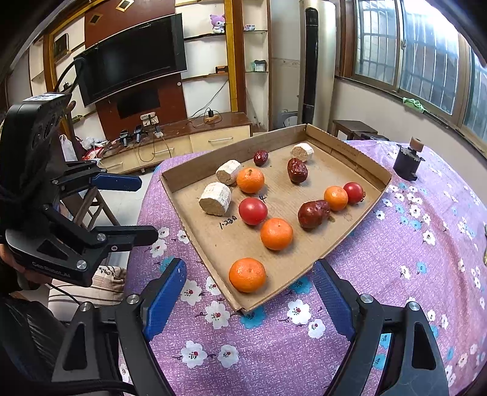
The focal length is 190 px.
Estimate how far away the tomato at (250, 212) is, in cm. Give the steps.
Real size: about 3.0 cm
Edges: (242, 221), (262, 201)
Size in pixels = sqrt((262 - 242)^2 + (221 - 201)^2) = 28 px
Distance from the camera = focal length * real size / size in pixels = 190 * 3.0 / 28 = 20.4 cm
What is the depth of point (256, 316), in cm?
15.0
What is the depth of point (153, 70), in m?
1.261
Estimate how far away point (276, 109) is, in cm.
192.3
